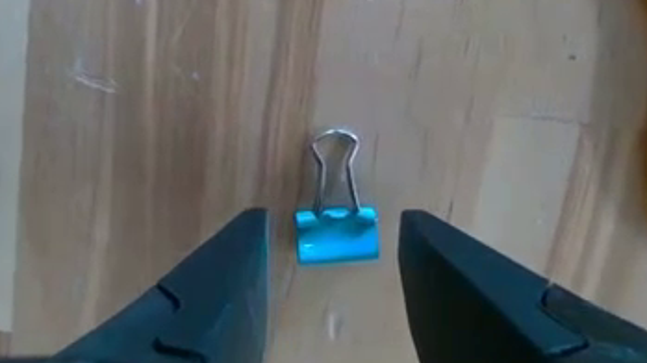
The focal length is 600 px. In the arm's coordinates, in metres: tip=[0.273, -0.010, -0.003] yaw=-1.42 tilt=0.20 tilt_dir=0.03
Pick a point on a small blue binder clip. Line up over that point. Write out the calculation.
Small blue binder clip: at (334, 226)
Where the gripper would land: (344, 231)
Offset right in the picture ≈ -0.002 m
Offset up in the picture ≈ 0.001 m
Picture right, in the arm's axes = (cos(yaw), sin(yaw)) = (cos(-1.42), sin(-1.42)) = (0.150, -0.989)
Picture up, in the arm's axes = (-sin(yaw), cos(yaw)) = (0.989, 0.150)
Move = offset right × picture right + offset up × picture up = -0.002 × (0.150, -0.989) + 0.001 × (0.989, 0.150) = (0.001, 0.002) m
Goal = tip + move = (0.273, -0.010) + (0.001, 0.002) = (0.274, -0.008) m
Length of the move = √(0.001² + 0.002²) = 0.002 m
Lined up to begin with (within 0.02 m)? 0.002 < 0.02, so yes
